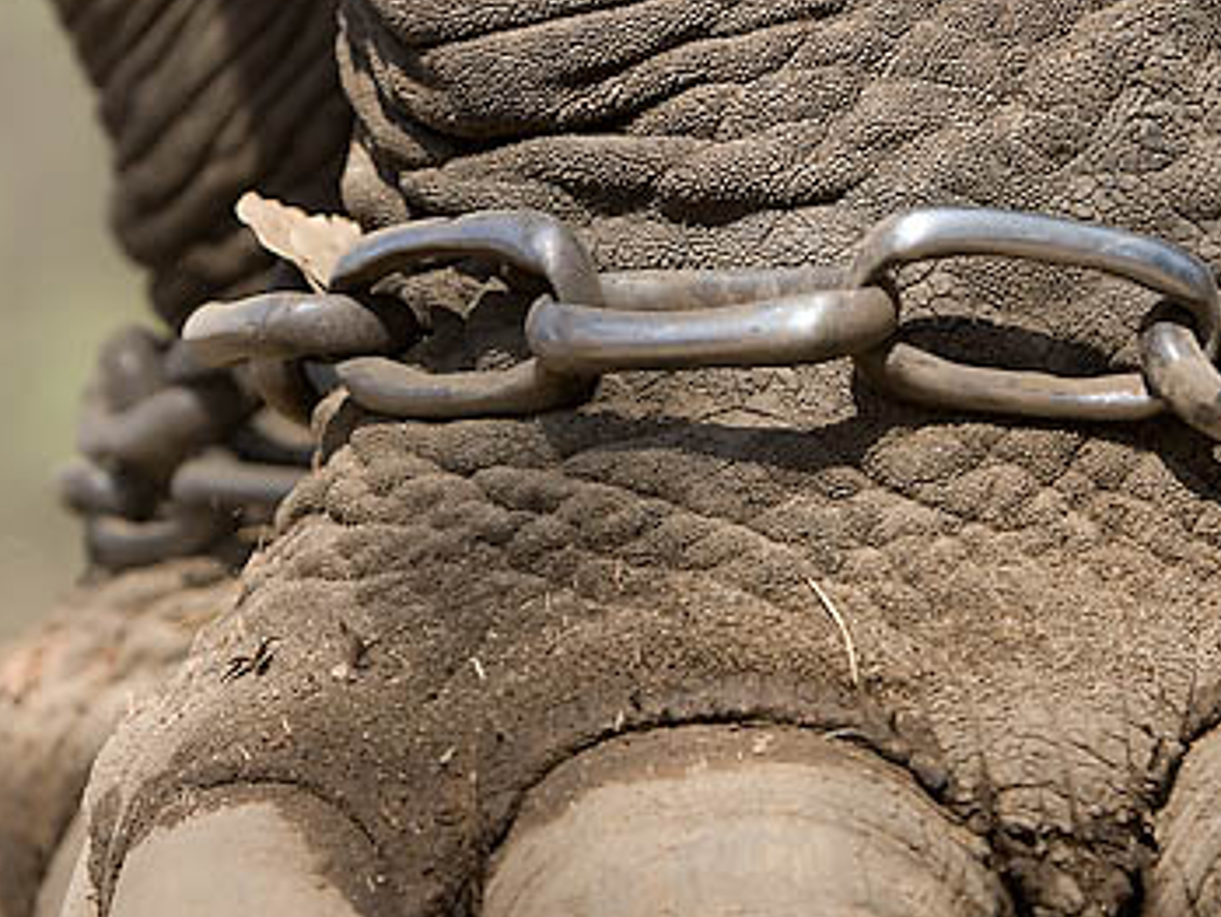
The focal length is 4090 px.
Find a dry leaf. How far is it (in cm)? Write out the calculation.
Location: (299, 236)
Edges: (236, 208), (344, 253)
Span in pixels = sqrt((344 - 236)^2 + (253 - 208)^2) = 117 px
Actual span ≈ 3.6 cm
Depth = focal length * actual span / span in pixels = 4090 * 3.6 / 117 = 125.8 cm
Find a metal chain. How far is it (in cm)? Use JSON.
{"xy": [1173, 376], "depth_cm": 110.8}
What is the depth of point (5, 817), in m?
1.51
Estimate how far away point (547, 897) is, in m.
1.06
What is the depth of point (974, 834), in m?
1.09
